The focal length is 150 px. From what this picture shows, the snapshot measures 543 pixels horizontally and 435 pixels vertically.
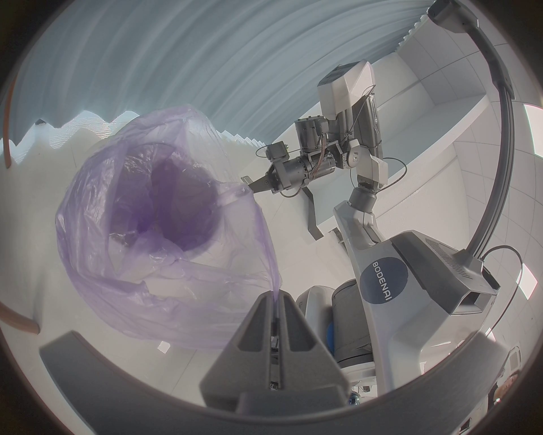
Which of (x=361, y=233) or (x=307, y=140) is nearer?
(x=307, y=140)

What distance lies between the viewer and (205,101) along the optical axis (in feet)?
2.031

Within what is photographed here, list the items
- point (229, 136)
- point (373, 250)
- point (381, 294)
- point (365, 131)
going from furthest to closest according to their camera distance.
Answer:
point (229, 136)
point (365, 131)
point (373, 250)
point (381, 294)

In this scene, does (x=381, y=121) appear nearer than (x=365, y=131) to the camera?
No

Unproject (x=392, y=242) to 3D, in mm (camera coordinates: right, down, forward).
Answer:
(202, 40, 200)

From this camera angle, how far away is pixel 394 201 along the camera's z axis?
1916mm

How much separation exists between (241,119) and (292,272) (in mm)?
1184

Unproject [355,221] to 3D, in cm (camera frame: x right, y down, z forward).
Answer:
(23.8, 0.8, 38.3)

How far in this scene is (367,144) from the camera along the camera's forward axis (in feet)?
1.071

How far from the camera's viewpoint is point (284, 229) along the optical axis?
102.0cm

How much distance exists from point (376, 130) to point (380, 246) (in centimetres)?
29.9

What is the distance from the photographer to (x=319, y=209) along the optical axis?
1630 mm

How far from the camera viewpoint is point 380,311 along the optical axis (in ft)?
0.460

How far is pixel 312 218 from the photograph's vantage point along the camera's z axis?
154.9cm

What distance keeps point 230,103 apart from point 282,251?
98.4cm

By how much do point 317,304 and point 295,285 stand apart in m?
0.470

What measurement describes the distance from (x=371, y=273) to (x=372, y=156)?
31.9cm

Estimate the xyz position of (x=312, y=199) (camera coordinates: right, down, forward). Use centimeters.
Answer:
(61.3, -28.5, 216.1)

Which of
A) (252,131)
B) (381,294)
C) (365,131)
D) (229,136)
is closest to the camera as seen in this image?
(381,294)

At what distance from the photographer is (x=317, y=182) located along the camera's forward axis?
2241 millimetres

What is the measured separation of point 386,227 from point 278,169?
2641 millimetres

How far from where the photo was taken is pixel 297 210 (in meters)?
1.496

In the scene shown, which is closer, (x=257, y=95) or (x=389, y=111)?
(x=257, y=95)
